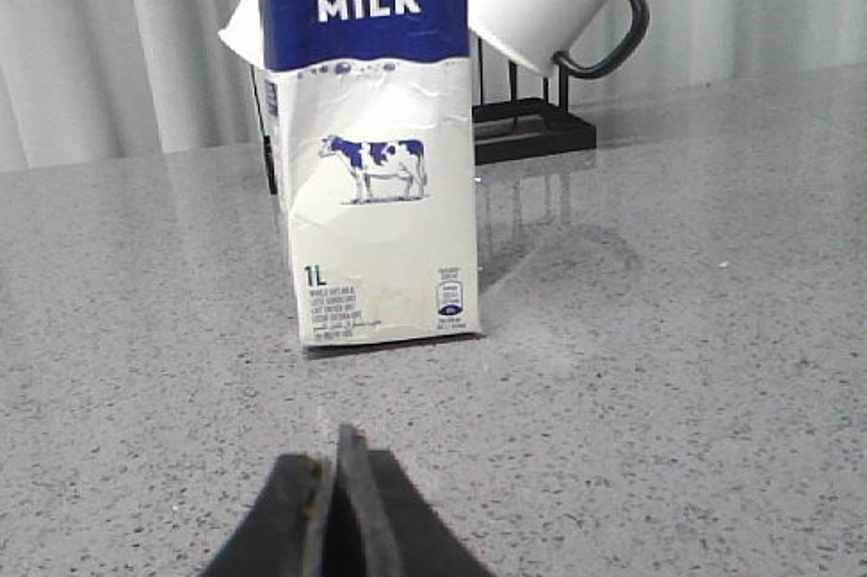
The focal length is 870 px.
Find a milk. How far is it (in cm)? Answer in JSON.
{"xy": [367, 134], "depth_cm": 32.1}
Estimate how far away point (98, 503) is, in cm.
27.9
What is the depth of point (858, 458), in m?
0.25
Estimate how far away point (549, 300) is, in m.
0.38
